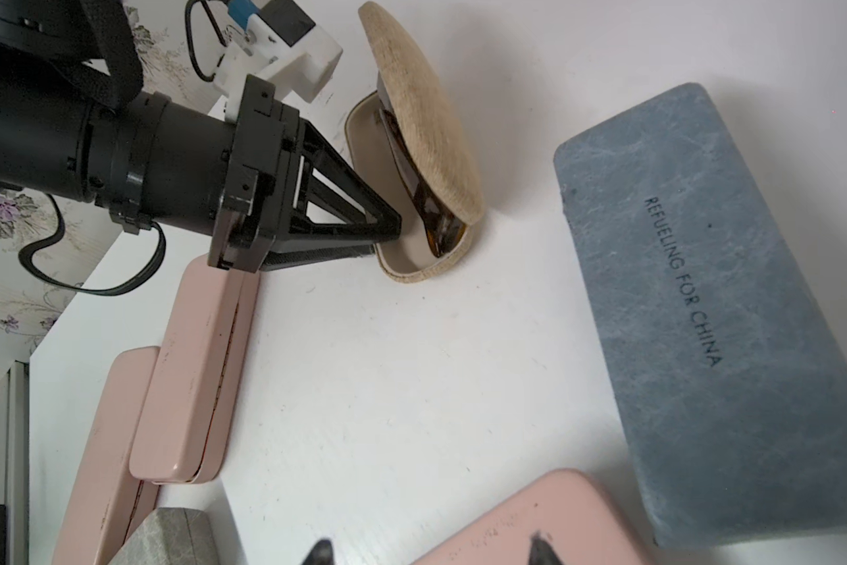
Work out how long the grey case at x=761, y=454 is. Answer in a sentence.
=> Taking its longest dimension, the grey case at x=761, y=454 measures about 6.1 in.
